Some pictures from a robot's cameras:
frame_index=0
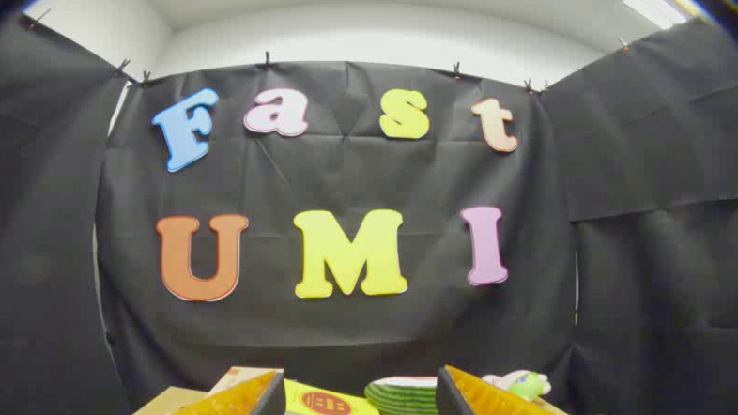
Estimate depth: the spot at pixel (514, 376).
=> roughly 0.635 metres
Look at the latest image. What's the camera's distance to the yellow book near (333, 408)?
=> roughly 0.591 metres
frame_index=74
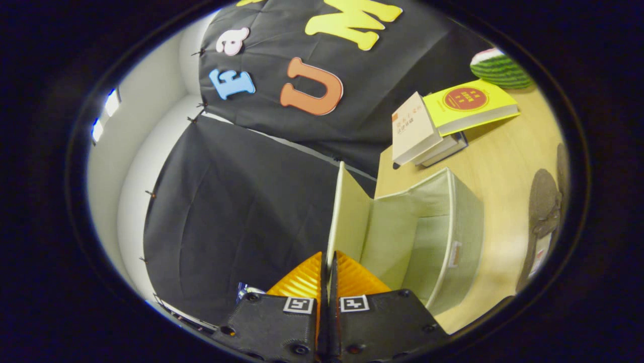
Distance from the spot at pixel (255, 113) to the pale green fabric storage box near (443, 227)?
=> roughly 1.174 metres
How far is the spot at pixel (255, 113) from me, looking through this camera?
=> roughly 0.916 metres
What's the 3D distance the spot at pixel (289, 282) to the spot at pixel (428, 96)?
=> roughly 0.608 metres
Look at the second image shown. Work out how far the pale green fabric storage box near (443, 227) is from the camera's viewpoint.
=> roughly 0.308 metres
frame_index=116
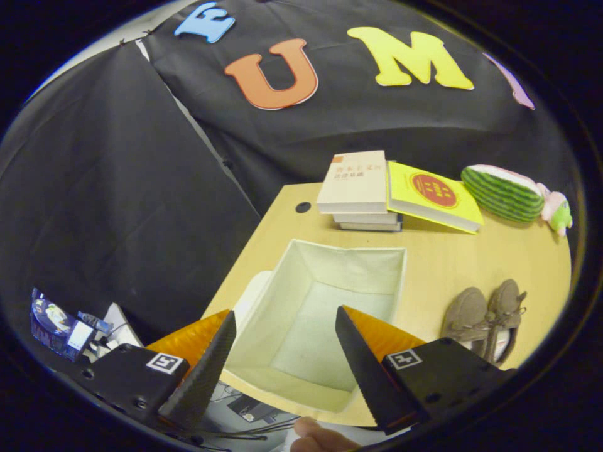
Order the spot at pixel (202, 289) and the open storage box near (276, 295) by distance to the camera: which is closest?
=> the open storage box near (276, 295)
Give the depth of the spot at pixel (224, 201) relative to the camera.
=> roughly 0.927 metres
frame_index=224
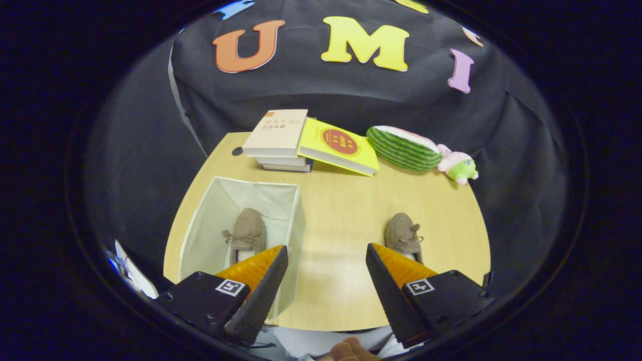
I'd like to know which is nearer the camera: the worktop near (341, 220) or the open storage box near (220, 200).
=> the open storage box
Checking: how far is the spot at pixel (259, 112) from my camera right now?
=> roughly 0.666 metres
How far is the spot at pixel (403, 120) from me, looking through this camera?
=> roughly 0.688 metres
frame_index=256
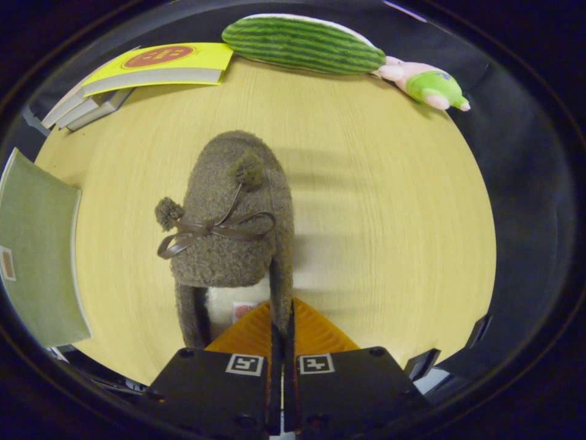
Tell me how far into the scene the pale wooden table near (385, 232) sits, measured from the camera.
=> roughly 0.207 metres
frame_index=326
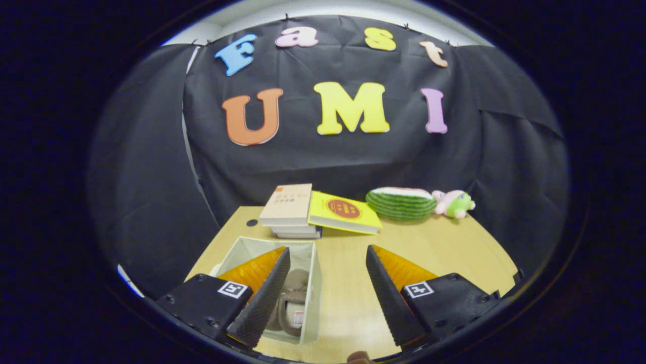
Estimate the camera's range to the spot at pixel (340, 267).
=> roughly 0.444 metres
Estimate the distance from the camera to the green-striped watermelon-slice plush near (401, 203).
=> roughly 0.587 metres
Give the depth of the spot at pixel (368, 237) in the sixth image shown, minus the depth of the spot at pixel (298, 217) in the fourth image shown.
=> 0.266 metres
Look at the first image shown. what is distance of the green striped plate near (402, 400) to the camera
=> roughly 0.609 metres
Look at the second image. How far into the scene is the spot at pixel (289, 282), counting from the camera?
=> roughly 0.086 metres
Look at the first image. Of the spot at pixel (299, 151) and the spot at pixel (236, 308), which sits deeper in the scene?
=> the spot at pixel (299, 151)
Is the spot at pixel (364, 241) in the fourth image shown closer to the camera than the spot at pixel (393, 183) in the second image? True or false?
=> true
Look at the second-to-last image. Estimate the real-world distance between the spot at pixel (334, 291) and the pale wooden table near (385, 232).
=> roughly 0.093 metres
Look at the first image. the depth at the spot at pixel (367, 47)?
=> roughly 1.291 metres
